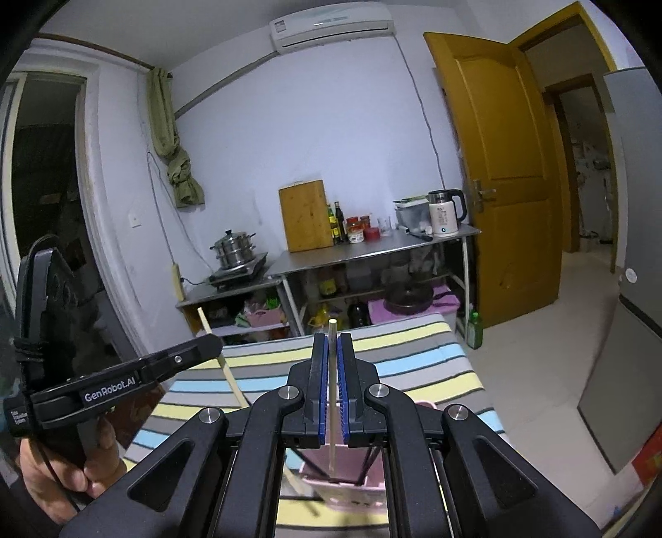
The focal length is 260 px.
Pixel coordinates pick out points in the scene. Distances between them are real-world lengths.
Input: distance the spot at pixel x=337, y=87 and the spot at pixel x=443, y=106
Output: 0.72 m.
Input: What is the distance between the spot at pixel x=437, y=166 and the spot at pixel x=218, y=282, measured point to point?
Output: 1.55 m.
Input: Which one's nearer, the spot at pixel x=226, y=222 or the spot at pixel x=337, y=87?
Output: The spot at pixel x=337, y=87.
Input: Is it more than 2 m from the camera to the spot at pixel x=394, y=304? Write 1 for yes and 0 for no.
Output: 0
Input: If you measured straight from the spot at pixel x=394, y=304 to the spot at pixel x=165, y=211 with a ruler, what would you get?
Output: 1.56 m.
